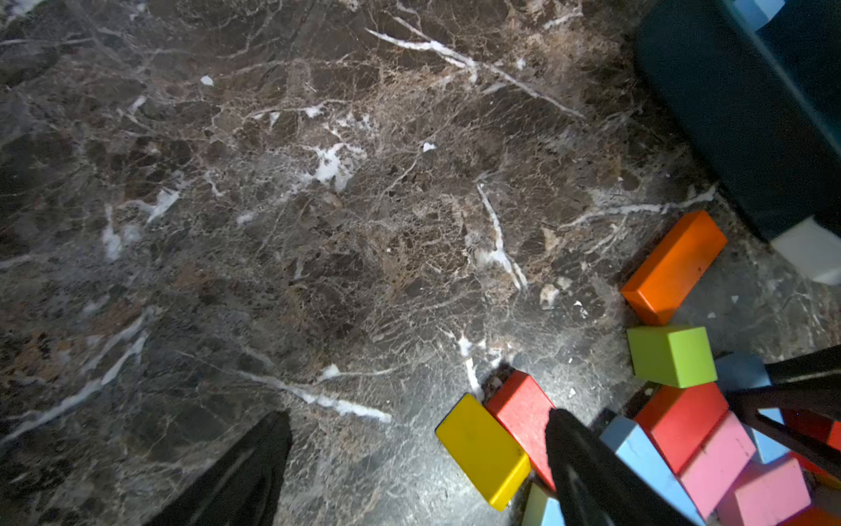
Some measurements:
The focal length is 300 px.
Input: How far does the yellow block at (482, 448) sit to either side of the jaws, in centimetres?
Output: Right: 3.6 centimetres
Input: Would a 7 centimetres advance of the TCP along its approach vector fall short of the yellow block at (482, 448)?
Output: No
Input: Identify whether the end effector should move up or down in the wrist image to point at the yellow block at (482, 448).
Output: Down
